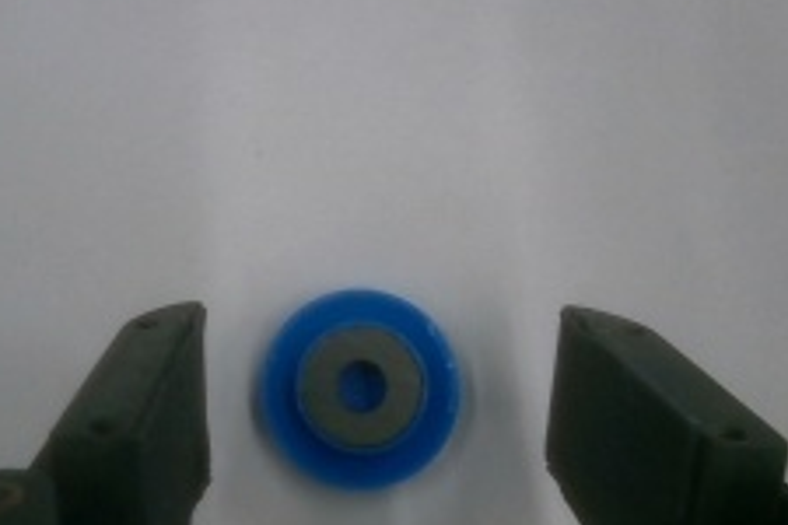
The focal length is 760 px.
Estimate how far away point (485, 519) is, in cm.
11.7
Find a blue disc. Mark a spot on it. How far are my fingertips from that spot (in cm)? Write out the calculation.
Where the fingertips would meet: at (370, 352), depth ≈ 11.2 cm
Blue disc: at (358, 449), depth ≈ 11.5 cm
Forward = object depth − fingertip depth = 11.5 − 11.2 = 0.3 cm
Right of the fingertips ≈ -0.1 cm
Down from the fingertips ≈ 1.5 cm
Straight-line distance = √(forward² + right² + down²) = √(0.3² + (-0.1)² + 1.5²) = 1.5 cm
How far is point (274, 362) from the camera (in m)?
0.118
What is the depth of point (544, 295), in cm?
12.2
